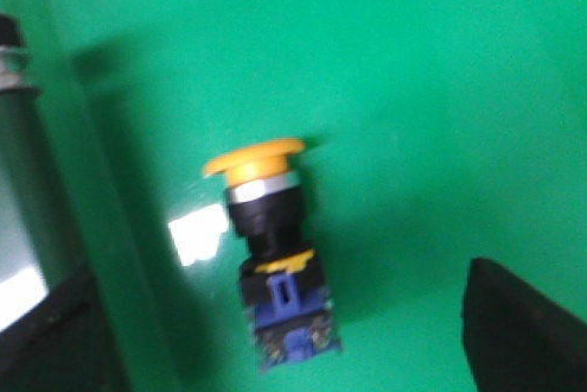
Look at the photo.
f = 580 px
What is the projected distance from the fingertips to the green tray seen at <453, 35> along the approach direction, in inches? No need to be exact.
About 6in.
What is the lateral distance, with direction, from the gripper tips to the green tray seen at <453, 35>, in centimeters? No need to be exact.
7cm right.
